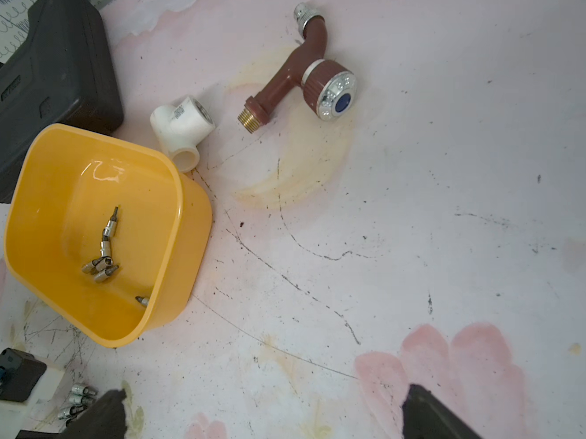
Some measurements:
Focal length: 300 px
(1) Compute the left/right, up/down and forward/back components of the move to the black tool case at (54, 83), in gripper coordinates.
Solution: 23.7 centimeters to the left, 8.1 centimeters up, 30.7 centimeters forward
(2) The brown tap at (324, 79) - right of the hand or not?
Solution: yes
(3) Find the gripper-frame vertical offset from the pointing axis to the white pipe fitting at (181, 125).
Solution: 4.8 centimeters up
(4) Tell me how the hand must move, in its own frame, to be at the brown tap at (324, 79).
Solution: 4.7 centimeters to the right, 8.5 centimeters up, 19.1 centimeters forward
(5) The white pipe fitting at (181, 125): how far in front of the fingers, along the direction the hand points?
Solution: 23.8 centimeters
